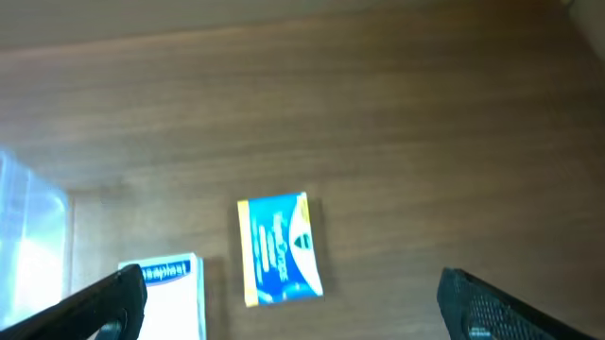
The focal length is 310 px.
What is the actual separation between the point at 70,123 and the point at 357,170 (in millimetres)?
399

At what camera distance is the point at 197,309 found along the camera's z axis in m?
0.301

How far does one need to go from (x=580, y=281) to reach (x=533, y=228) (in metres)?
0.072

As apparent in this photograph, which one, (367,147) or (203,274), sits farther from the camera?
(367,147)

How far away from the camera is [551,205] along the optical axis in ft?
1.274

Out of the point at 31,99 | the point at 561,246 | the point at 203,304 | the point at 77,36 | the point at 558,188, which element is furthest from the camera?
the point at 77,36

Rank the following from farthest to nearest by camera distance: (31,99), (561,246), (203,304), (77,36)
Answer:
(77,36), (31,99), (561,246), (203,304)

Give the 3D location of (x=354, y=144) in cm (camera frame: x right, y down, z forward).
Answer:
(7.5, -3.3, 41.5)

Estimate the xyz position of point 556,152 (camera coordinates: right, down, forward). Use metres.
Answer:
(0.353, -0.022, 0.417)

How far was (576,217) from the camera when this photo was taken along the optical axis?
382 millimetres

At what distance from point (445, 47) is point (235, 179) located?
1.268ft

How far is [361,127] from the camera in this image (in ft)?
1.395

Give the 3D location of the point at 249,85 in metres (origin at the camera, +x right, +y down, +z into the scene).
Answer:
(-0.074, -0.122, 0.449)

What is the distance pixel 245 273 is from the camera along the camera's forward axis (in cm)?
32.4

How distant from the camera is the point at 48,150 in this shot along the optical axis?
40.4 centimetres

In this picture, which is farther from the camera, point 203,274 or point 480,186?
point 480,186

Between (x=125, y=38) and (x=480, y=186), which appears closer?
(x=480, y=186)

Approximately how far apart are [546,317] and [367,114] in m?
0.388

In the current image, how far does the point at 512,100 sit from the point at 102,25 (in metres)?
0.621

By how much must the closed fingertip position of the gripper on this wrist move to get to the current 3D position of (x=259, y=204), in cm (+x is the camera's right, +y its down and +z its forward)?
(-4.6, 0.6, 25.7)

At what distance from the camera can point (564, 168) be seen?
1.341ft

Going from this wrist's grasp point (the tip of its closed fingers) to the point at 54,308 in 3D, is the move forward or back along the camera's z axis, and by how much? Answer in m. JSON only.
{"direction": "back", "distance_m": 0.030}

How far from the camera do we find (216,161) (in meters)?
0.402

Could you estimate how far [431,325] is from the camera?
13.09 inches

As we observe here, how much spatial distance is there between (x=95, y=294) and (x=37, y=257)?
388 mm

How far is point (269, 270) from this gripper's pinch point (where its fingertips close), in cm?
24.2

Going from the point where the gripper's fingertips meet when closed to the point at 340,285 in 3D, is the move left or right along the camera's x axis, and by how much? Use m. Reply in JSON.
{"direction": "right", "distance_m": 0.047}
